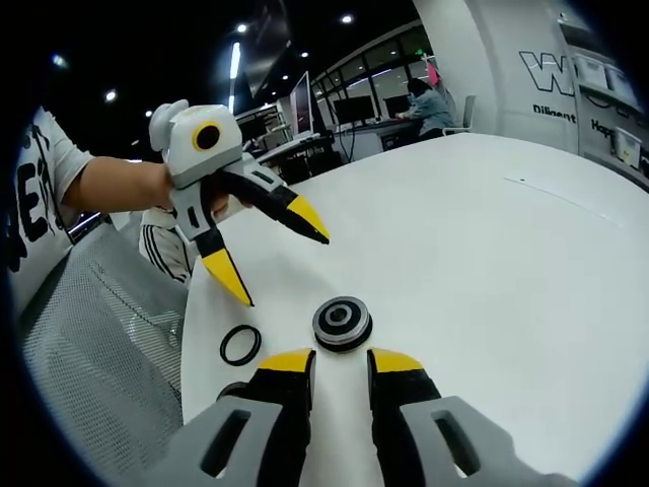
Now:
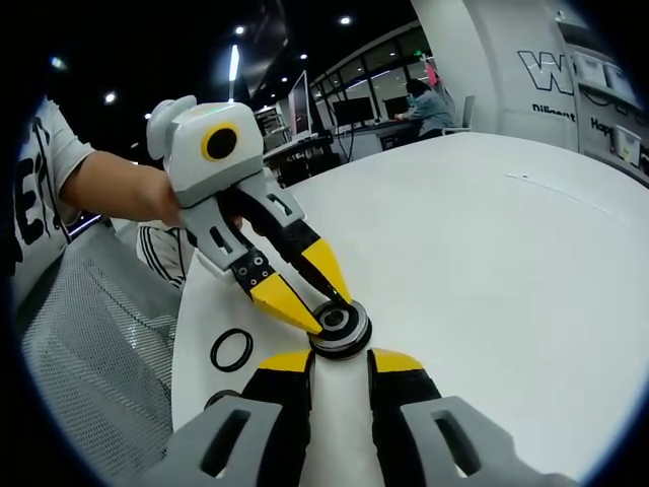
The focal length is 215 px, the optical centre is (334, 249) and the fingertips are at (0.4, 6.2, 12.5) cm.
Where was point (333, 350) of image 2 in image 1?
[336, 344]
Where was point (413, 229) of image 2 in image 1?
[413, 231]
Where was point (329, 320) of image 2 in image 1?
[333, 315]
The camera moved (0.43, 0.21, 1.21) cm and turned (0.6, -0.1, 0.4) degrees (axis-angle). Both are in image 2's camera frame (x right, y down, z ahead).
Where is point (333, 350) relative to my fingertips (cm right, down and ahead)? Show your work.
Same point in image 1: (336, 344)
Lens distortion: small
Without the rotation = (336, 344) rotated by (-0.6, 0.1, -0.4) degrees = (337, 347)
Disparity in x = 337 - 333 = 4 px, too small to triangulate
Depth: about 12.3 cm
Right of the camera: about -0.1 cm
Down from the camera: about 6.3 cm
Offset = (right, down, depth) - fingertips = (-0.1, 6.3, 12.3) - (0.4, 6.2, 12.5) = (-0.5, 0.1, -0.2) cm
Would the fingertips close on that exact spot? yes
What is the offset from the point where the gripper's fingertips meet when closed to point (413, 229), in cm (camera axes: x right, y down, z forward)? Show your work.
Same point in image 1: (413, 231)
Lens distortion: small
Without the rotation = (413, 231) rotated by (-0.6, 0.1, -0.4) degrees = (413, 233)
Disparity in y = 233 - 229 = 4 px, too small to triangulate
Depth: about 23.2 cm
Right of the camera: about 8.9 cm
Down from the camera: about -2.2 cm
Offset = (right, down, depth) - fingertips = (8.9, -2.2, 23.2) - (0.4, 6.2, 12.5) = (8.5, -8.4, 10.7) cm
Would the fingertips close on that exact spot? no
